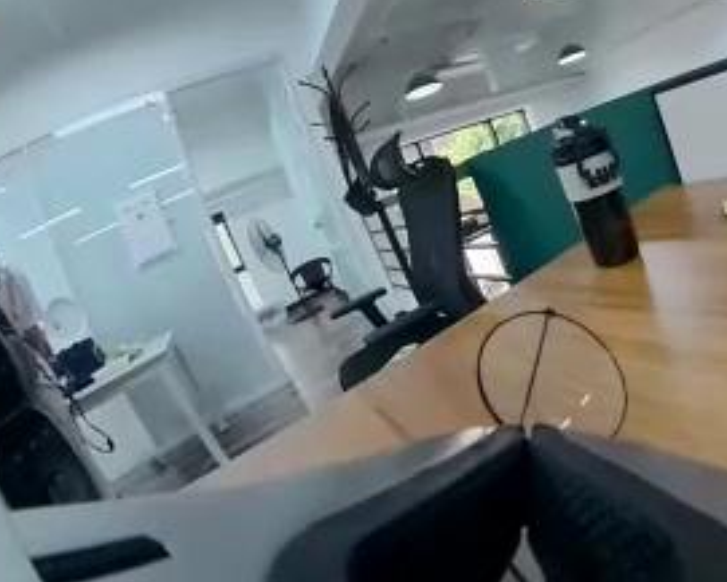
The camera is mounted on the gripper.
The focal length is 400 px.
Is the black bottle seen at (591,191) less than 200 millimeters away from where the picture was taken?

no

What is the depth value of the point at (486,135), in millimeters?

4779 millimeters

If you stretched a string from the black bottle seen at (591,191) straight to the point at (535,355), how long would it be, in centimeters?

21.4 centimeters

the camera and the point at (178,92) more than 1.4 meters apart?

yes

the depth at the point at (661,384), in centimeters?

23.3 centimeters

